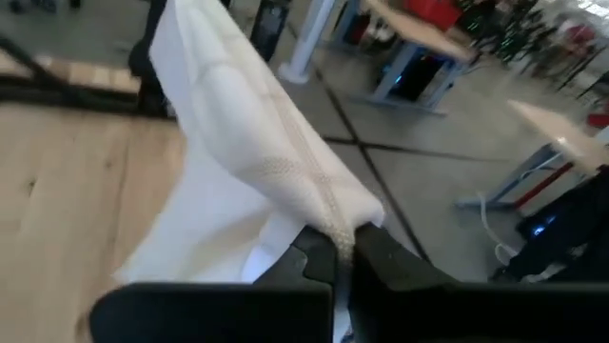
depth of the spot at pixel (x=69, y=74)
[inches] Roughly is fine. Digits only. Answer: 27
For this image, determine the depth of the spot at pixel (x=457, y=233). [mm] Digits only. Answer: 2104
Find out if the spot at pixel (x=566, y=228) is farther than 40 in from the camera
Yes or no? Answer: Yes
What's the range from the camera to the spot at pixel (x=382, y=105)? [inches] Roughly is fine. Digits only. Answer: 119
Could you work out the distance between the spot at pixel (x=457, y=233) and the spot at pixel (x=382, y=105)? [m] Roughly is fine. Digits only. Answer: 1.45
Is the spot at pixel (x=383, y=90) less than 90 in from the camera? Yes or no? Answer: No
